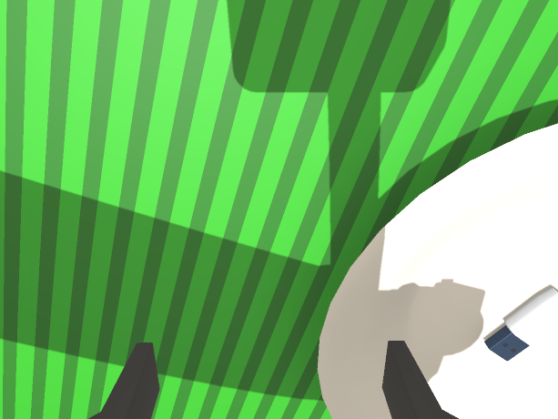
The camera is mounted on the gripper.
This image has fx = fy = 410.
Still short of the plate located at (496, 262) after the jaws advance 20 millimetres straight ahead?
yes
Horizontal and vertical move so the jaws point at the plate?
87 millimetres to the right and 16 millimetres up
Ignoring left-right and up-down, how far ahead of the fingers along the tool axis is the USB stick?
30 millimetres
